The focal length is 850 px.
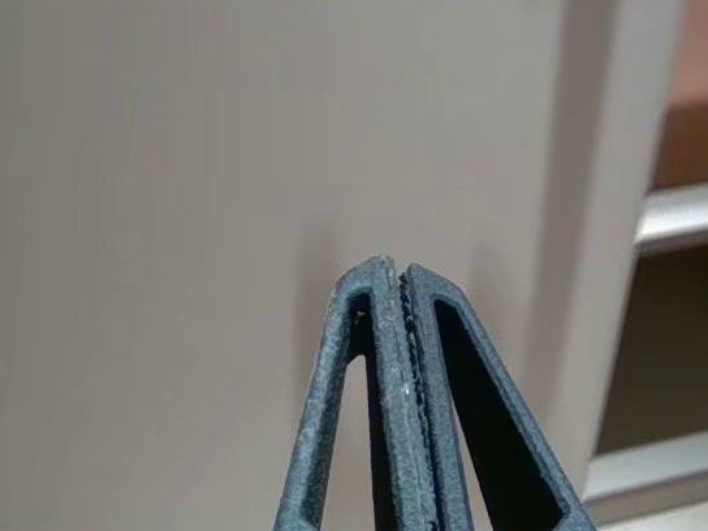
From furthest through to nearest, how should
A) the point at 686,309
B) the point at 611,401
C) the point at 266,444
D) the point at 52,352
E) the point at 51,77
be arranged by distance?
the point at 686,309, the point at 611,401, the point at 266,444, the point at 52,352, the point at 51,77

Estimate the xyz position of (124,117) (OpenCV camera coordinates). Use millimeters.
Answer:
(-119, -75, 437)

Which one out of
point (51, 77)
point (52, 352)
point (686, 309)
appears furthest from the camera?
point (686, 309)

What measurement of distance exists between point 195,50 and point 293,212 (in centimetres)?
11.4

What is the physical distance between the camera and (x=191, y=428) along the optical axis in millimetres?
572

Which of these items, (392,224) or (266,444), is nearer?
(392,224)

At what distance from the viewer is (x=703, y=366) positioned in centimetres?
111.2

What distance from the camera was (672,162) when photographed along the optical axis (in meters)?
0.762

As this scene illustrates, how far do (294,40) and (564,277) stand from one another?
268 millimetres

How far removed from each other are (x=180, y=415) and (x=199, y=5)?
0.273 meters

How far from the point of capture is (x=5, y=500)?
0.557 metres

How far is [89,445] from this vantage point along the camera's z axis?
21.77 inches

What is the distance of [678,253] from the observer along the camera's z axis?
4.180 feet

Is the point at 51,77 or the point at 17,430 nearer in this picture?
the point at 51,77

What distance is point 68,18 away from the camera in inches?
15.87

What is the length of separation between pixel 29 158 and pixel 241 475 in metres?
0.288

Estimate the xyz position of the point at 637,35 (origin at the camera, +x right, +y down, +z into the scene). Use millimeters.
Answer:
(164, -133, 507)

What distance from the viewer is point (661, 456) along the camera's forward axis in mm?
1006

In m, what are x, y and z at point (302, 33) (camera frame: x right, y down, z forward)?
(-0.027, -0.119, 0.443)

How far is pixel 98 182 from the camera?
17.83 inches

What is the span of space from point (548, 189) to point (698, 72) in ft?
0.982

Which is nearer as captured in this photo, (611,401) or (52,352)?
(52,352)

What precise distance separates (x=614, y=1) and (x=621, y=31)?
0.064ft
